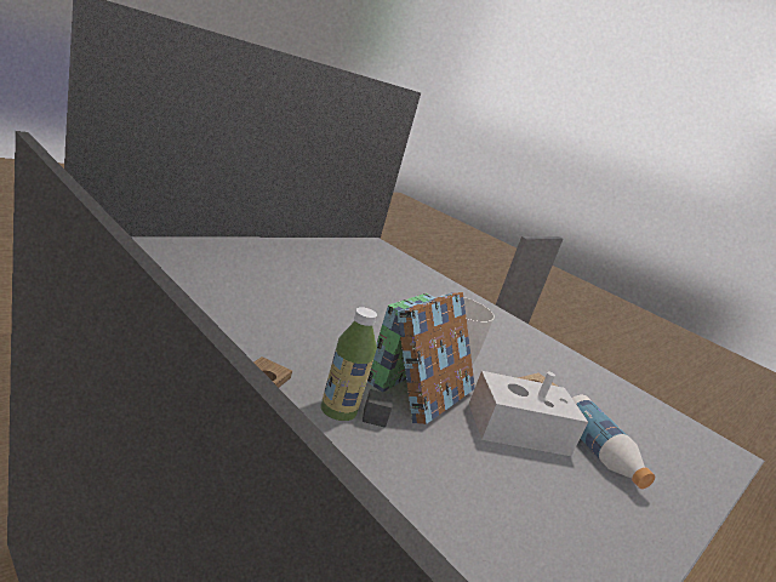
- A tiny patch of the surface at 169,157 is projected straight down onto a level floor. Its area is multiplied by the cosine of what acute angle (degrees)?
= 90
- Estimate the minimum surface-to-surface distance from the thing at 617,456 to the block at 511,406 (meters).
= 0.01
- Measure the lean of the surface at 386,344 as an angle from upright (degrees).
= 0
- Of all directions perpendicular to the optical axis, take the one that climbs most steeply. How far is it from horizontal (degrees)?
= 69
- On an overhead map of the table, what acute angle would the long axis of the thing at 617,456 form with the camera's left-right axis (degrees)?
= 72
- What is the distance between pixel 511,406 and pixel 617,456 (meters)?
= 0.18
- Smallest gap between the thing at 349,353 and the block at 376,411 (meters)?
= 0.01
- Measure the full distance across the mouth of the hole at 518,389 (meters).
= 0.04
